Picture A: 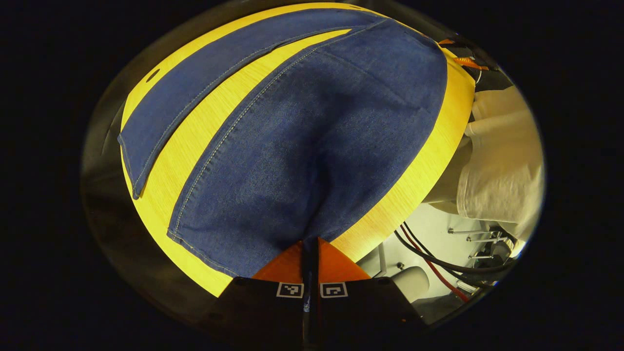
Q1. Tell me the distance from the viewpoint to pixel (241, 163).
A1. Approximately 120 mm.

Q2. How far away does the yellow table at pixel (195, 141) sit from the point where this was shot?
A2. Approximately 122 mm.

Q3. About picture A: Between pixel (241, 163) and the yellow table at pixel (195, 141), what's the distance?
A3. Approximately 66 mm.

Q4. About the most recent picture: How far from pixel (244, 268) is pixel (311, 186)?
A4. Approximately 117 mm.

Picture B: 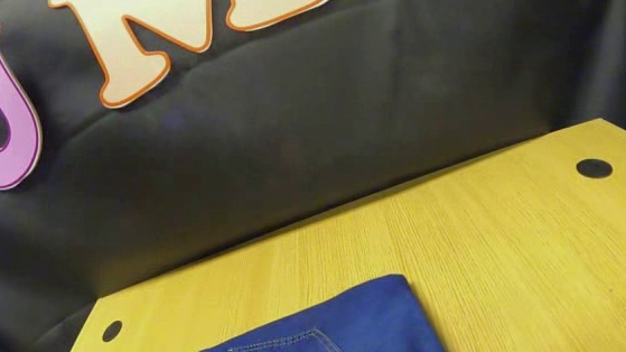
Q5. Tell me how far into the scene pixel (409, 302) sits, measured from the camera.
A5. Approximately 322 mm.

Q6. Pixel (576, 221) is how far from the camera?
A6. Approximately 354 mm.

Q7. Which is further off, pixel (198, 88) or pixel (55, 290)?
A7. Pixel (55, 290).

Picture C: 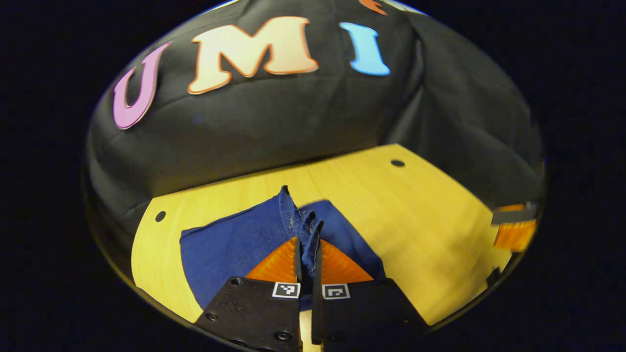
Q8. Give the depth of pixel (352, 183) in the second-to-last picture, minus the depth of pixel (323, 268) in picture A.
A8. 490 mm.

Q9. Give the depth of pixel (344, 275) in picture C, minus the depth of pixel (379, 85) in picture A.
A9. -36 mm.

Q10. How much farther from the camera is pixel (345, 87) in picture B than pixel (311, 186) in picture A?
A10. 374 mm.

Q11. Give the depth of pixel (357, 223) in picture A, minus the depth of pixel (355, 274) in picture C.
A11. 46 mm.

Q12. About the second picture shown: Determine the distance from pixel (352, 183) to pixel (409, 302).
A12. Approximately 286 mm.

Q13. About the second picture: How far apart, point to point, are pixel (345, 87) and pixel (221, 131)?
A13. Approximately 190 mm.

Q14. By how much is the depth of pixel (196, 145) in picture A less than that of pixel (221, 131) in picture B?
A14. 389 mm.

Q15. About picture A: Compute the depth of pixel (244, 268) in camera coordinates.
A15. Approximately 124 mm.

